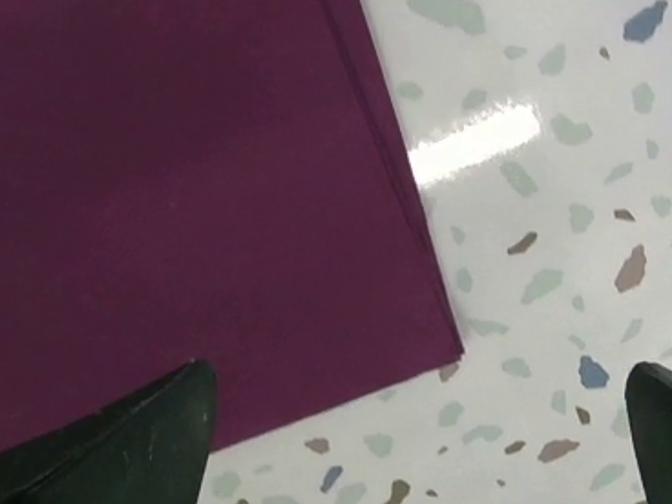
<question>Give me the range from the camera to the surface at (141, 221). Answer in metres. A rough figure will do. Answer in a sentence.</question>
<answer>From where the picture was taken, the surface at (141, 221) is about 0.27 metres away.</answer>
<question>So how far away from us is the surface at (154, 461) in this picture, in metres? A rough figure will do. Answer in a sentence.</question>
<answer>The camera sees the surface at (154, 461) at a depth of 0.12 metres.</answer>
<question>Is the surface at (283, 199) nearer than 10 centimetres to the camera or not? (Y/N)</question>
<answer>N</answer>
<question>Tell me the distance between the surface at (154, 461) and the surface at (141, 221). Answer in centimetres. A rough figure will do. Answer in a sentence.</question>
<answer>The distance from the surface at (154, 461) to the surface at (141, 221) is 16 centimetres.</answer>
